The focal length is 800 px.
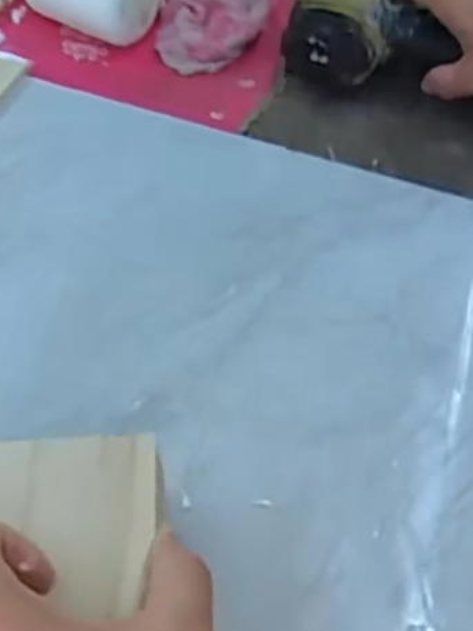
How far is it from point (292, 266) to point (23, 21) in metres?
0.32

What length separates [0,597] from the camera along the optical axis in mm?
258

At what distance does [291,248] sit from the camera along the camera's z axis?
0.46m

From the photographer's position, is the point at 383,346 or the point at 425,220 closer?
the point at 383,346

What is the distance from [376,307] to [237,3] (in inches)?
10.64

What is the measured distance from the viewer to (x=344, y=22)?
496mm

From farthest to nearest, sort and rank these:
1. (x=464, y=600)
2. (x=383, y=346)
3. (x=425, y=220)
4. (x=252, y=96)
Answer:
(x=252, y=96), (x=425, y=220), (x=383, y=346), (x=464, y=600)

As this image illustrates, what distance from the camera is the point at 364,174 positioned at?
49.0cm

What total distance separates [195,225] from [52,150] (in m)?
0.11

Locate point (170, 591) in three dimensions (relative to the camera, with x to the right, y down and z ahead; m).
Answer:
(-0.021, 0.089, 0.281)

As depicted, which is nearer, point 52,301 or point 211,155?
point 52,301

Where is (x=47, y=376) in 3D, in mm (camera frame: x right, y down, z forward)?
(-97, 30, 421)

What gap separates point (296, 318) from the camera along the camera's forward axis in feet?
1.42

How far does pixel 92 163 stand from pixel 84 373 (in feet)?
0.47

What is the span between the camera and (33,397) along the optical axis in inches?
16.36

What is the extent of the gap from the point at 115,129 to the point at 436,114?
0.692ft

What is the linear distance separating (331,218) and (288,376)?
0.10 m

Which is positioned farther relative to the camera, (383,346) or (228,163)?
(228,163)

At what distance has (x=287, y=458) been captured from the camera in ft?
1.30

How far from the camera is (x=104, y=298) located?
445mm

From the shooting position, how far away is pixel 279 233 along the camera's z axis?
0.47 meters

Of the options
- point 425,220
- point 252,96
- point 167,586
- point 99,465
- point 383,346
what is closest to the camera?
point 167,586

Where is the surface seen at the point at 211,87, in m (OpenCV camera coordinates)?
(-0.018, -0.163, 0.556)
